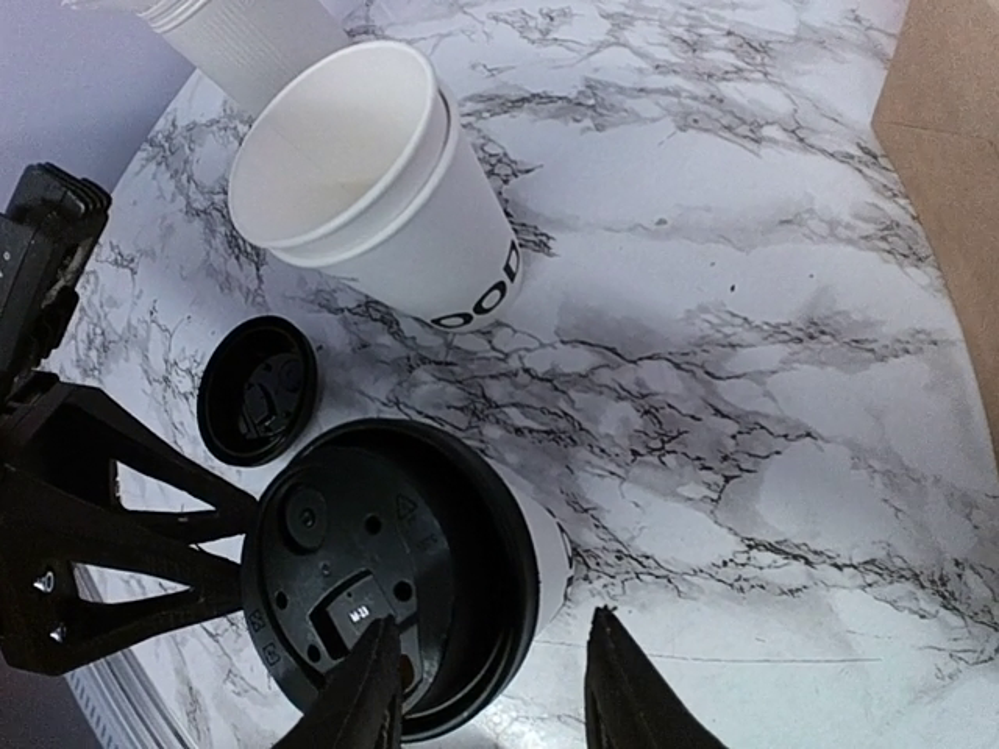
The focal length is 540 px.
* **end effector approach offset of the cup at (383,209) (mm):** 99
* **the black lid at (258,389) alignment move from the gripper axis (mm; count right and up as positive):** -138, -57
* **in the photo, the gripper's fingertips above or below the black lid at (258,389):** below
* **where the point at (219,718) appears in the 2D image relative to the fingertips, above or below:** below
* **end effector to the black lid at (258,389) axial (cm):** 20.9
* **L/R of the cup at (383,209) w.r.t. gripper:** left
